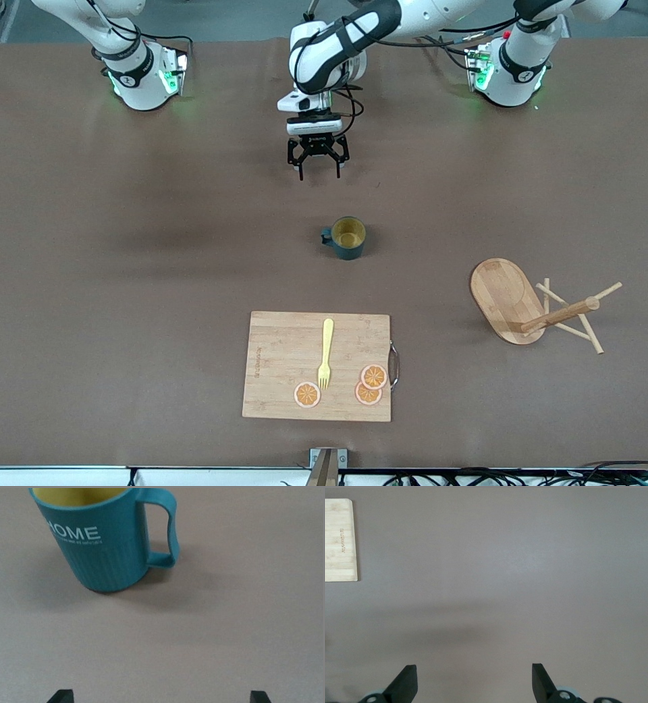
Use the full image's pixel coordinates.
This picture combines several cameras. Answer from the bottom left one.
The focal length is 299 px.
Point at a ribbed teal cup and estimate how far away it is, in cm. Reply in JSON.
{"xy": [103, 520], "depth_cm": 21.0}
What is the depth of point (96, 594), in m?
0.276
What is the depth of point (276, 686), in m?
0.217
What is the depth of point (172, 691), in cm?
21.9
